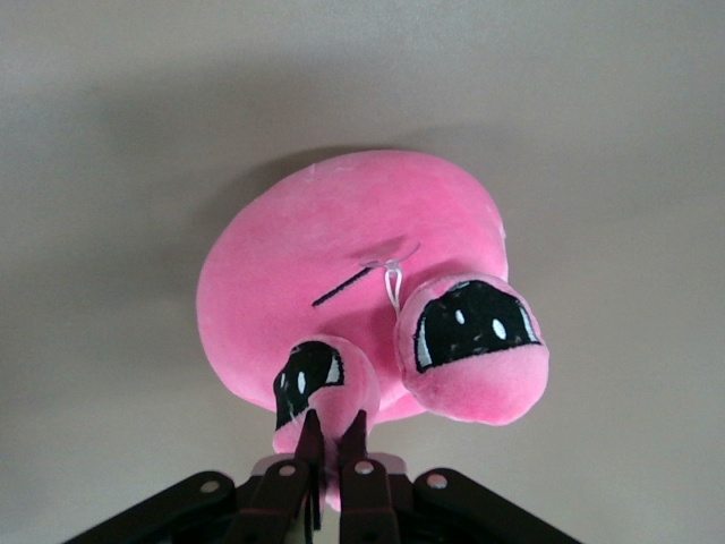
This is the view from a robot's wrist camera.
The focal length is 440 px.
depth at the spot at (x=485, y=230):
0.252 metres
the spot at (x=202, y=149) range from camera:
0.298 metres
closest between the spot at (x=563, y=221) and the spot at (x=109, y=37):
the spot at (x=109, y=37)
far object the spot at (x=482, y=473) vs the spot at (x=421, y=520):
the spot at (x=482, y=473)
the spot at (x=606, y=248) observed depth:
0.364 metres
